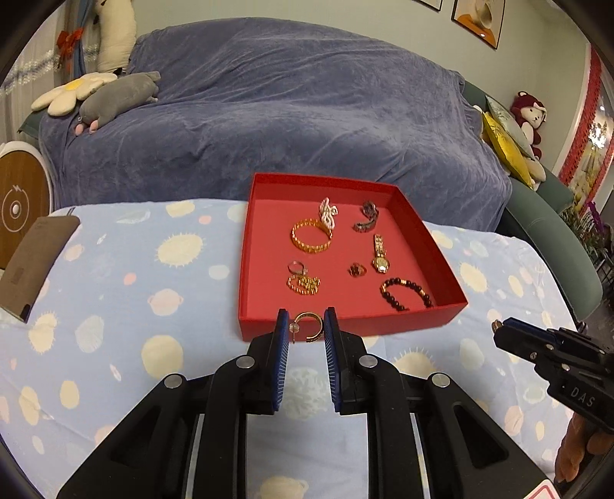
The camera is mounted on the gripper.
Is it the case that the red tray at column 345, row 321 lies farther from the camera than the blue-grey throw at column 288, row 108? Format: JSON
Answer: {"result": false}
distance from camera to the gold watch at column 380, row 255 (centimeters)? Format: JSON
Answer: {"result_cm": 31.6}
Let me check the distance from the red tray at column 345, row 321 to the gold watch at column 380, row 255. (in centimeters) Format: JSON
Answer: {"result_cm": 14.8}
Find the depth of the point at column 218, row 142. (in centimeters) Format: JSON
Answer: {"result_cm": 64.5}
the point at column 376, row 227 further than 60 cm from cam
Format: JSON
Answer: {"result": false}
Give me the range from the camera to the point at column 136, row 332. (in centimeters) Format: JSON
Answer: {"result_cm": 18.9}
